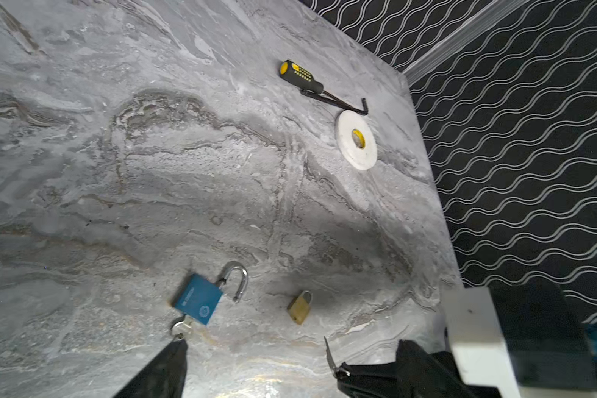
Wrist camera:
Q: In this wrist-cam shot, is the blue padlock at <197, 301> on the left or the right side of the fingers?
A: left
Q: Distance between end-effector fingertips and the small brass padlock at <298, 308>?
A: about 23.8 centimeters
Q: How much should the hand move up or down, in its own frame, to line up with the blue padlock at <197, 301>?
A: down: 9.8 centimeters
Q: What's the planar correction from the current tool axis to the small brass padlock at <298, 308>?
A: right: 0.9 centimeters / down: 16.0 centimeters
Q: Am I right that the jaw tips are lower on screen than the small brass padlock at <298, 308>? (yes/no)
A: yes
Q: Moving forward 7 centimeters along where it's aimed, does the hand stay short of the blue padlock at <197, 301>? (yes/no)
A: yes
